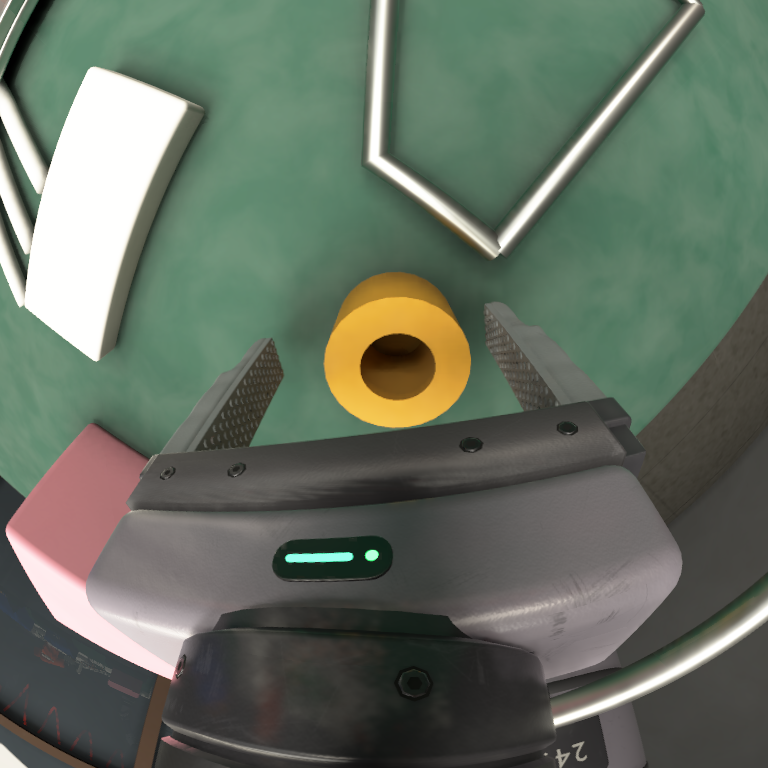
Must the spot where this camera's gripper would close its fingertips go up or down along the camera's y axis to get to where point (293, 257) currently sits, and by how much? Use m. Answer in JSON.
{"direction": "up", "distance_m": 0.049}

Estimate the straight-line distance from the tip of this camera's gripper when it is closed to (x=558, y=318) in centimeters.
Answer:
11.7

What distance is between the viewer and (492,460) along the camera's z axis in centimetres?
6.4

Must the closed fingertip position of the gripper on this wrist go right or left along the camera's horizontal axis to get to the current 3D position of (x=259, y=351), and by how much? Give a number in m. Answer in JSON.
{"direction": "left", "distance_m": 0.058}

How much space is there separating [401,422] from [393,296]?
0.218 feet

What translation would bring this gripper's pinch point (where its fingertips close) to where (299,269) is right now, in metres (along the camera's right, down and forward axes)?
(-0.046, -0.042, 0.009)

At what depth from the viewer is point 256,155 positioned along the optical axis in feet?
0.52

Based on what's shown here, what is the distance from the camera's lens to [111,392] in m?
0.24

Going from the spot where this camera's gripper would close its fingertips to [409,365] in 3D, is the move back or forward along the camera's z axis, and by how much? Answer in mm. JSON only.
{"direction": "forward", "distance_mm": 22}

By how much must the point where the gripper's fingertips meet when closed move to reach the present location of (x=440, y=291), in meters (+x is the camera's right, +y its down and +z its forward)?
(0.035, -0.030, 0.016)

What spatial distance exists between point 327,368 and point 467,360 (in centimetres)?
6.7

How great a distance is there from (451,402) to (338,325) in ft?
0.22

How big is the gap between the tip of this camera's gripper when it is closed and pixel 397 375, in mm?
26

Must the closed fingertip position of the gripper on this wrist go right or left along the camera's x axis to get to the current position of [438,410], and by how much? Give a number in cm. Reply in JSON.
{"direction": "right", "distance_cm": 3.0}

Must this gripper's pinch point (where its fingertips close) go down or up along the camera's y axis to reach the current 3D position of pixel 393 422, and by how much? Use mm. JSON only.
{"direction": "down", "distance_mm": 43}

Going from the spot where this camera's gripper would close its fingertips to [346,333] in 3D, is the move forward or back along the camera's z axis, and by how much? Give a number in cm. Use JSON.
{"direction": "back", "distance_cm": 2.4}

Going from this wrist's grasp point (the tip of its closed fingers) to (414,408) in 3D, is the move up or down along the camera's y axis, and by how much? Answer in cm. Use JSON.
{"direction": "down", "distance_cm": 3.5}

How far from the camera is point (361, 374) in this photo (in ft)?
0.57

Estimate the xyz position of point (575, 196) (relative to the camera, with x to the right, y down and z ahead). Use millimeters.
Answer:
(111, -108, 167)

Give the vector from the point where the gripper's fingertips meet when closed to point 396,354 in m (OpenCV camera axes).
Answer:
(0.010, 0.005, 0.036)
